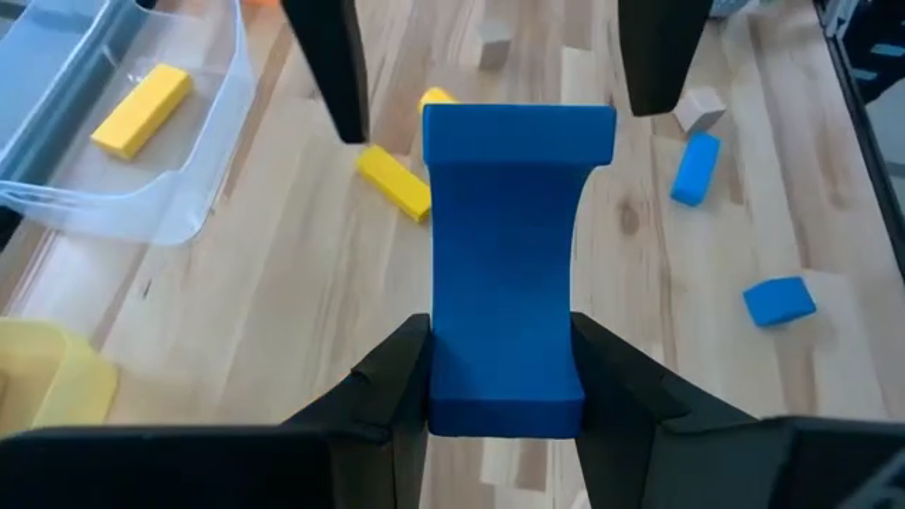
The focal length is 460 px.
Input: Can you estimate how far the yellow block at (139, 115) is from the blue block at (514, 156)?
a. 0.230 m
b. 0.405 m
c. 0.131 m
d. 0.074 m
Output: b
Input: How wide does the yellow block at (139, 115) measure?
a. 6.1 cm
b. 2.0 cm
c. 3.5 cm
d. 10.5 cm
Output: c
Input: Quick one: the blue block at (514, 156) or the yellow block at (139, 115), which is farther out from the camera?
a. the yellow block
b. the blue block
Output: a
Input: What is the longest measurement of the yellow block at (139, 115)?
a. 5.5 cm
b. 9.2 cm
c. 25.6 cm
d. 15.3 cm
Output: b
